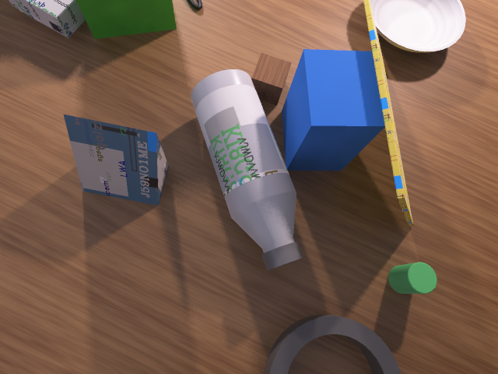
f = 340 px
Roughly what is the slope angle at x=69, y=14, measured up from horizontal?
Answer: About 90 degrees.
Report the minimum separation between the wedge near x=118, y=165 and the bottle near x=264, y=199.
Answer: About 4 centimeters.
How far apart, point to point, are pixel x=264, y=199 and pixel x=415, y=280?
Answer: About 14 centimeters.
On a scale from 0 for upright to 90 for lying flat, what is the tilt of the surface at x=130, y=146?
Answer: About 28 degrees.
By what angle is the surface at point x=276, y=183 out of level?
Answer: About 20 degrees.
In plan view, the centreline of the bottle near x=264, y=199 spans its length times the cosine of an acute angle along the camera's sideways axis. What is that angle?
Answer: About 71 degrees.
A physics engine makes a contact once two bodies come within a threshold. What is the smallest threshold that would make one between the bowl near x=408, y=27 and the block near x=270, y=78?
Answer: About 11 centimeters.
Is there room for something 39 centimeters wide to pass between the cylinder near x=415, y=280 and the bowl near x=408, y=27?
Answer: No.
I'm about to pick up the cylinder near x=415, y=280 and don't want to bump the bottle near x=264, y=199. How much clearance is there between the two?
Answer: About 8 centimeters.
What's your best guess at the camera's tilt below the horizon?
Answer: About 72 degrees.
